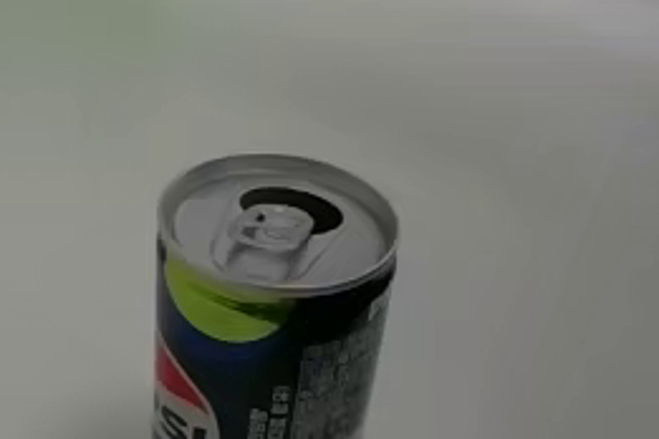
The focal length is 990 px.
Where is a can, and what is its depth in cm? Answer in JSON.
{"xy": [268, 306], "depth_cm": 19.7}
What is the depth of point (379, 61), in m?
0.525
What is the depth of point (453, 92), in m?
0.503
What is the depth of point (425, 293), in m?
0.365
